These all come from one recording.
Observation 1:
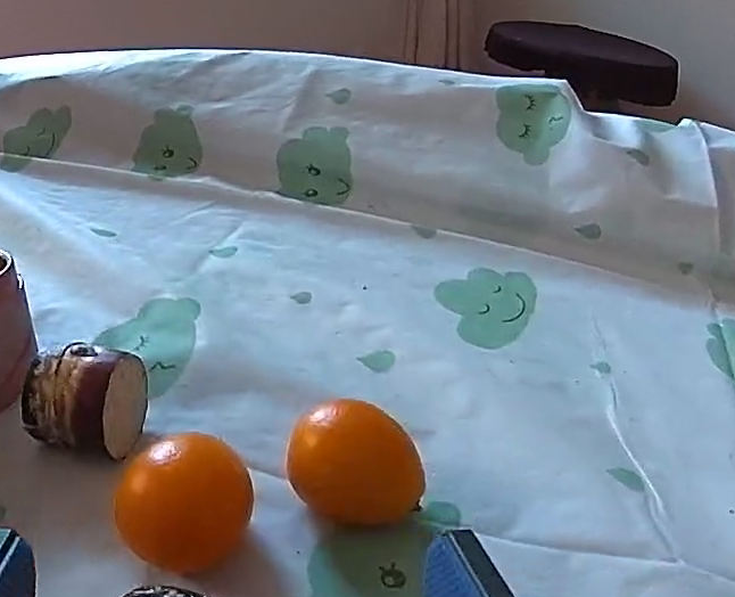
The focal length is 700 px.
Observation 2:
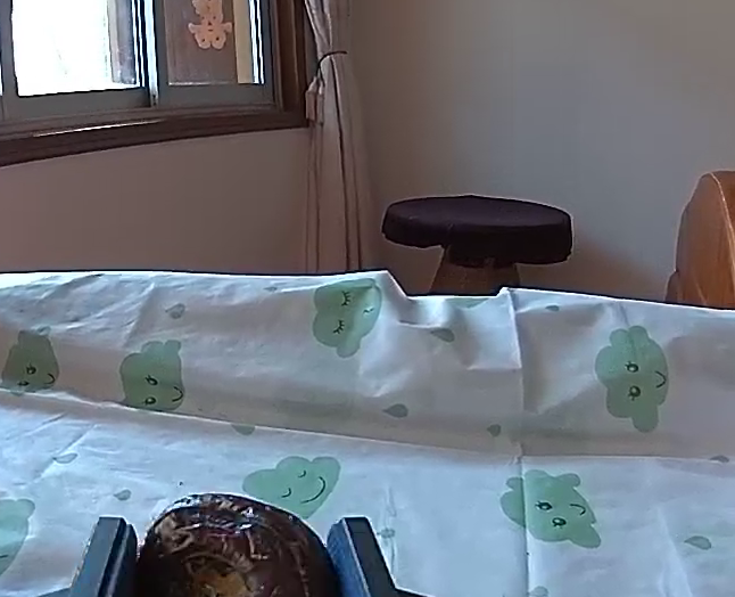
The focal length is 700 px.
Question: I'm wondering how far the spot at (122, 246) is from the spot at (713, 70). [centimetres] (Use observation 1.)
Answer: 233.0

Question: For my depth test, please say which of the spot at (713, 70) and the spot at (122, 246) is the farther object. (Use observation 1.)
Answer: spot at (713, 70)

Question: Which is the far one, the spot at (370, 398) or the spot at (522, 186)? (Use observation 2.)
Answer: spot at (522, 186)

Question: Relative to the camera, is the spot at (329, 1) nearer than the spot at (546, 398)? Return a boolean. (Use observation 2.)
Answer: false

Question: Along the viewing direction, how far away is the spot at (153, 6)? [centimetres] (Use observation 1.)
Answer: 142.3

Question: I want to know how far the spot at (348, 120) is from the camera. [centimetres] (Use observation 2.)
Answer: 237.8

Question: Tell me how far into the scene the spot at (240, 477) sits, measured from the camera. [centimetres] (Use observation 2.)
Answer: 33.2

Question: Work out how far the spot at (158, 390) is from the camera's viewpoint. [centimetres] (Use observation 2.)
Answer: 40.6

